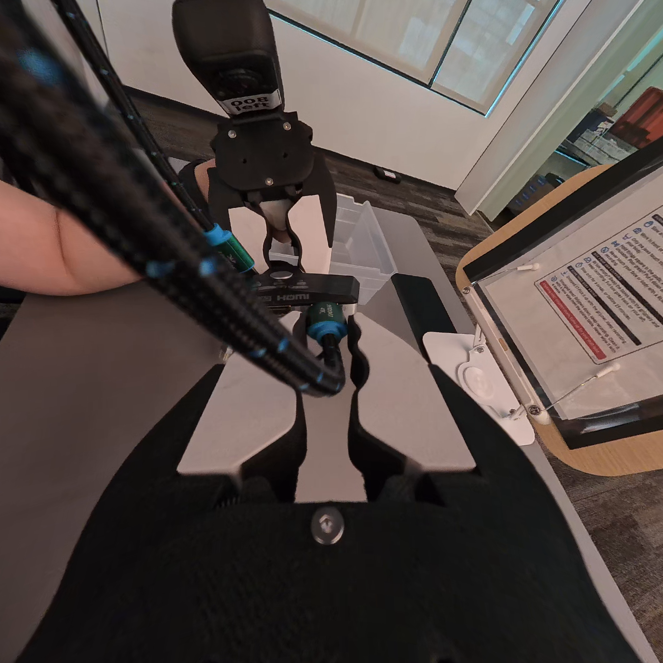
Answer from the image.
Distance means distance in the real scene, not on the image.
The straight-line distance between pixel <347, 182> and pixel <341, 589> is 2.875 m.
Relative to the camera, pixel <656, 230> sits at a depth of 0.300 m.
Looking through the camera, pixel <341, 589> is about 0.043 m away.
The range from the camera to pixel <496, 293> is 0.411 m.
